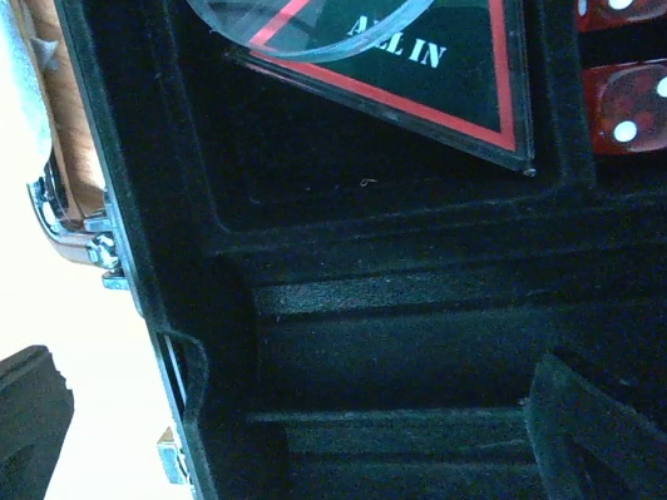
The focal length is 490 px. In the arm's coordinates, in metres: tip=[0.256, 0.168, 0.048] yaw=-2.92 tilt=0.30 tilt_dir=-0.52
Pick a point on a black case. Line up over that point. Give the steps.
Black case: pixel (352, 333)
Going straight down, the gripper lands at: (324, 301)
Gap right in the image ≈ 0.008 m
Gap up in the image ≈ -0.007 m
Image right, in the arm's axes = (cos(yaw), sin(yaw)) = (cos(-2.92), sin(-2.92)) = (-0.976, -0.220)
Image up, in the arm's axes = (-sin(yaw), cos(yaw)) = (0.220, -0.976)
Move = gap right × image right + gap up × image up = 0.008 × (-0.976, -0.220) + (-0.007) × (0.220, -0.976) = (-0.009, 0.005) m
Goal = tip + move = (0.256, 0.168) + (-0.009, 0.005) = (0.247, 0.173) m
Length of the move = √((-0.009)² + 0.005²) = 0.010 m
Lined up before the move (within 0.02 m)? 0.010 < 0.02, so yes
